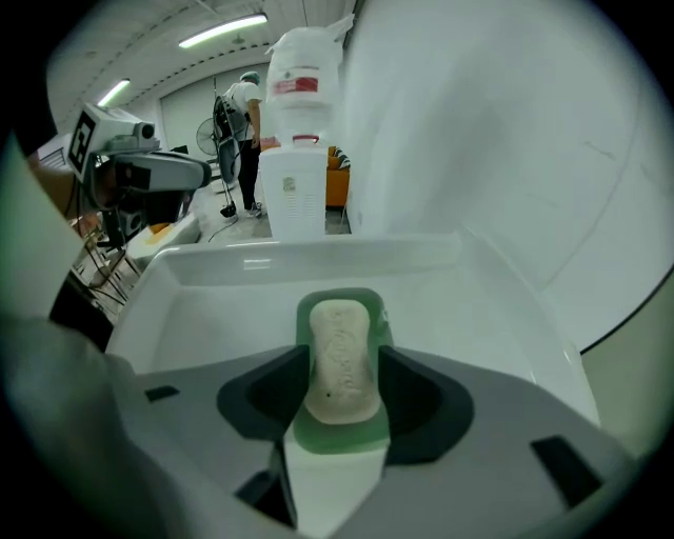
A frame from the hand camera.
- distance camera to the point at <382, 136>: 62.7 cm
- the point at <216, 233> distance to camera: 150.2 cm
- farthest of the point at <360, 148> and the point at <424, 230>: the point at <360, 148>
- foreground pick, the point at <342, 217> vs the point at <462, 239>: the point at <462, 239>
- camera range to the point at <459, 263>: 20.9 cm
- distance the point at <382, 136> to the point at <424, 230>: 58.6 cm
